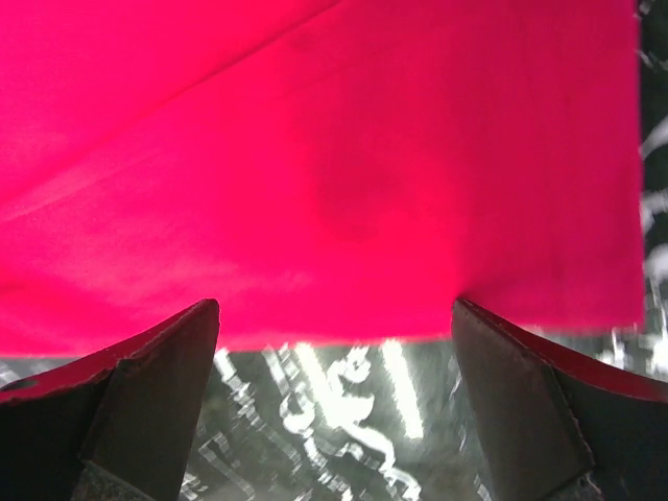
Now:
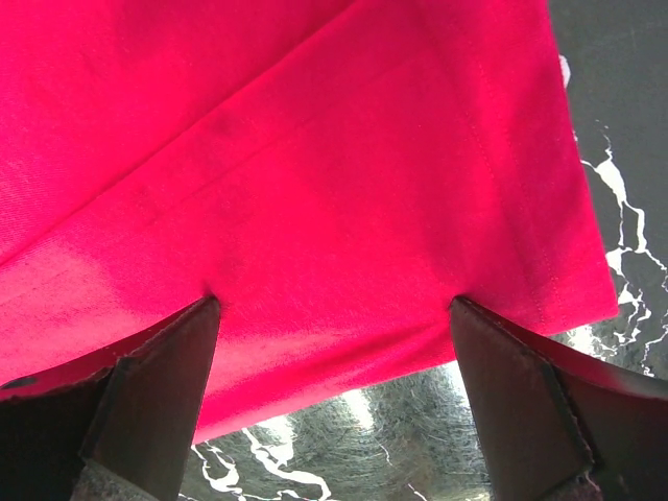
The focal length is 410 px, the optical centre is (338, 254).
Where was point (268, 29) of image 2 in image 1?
out of view
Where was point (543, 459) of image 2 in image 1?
on the gripper
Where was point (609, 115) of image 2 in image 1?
out of view
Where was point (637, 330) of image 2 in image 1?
out of view
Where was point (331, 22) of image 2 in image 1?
out of view
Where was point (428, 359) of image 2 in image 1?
hidden
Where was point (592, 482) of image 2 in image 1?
on the gripper
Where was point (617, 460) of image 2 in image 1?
on the gripper
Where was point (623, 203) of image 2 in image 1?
out of view
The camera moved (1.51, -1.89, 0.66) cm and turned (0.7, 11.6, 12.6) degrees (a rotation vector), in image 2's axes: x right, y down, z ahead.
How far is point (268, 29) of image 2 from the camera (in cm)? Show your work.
Match in image 1: out of view, so can't triangulate
Depth: about 10.3 cm
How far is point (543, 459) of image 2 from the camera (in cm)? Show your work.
Match in image 1: it moves with the camera, so can't triangulate
Depth: about 8.4 cm
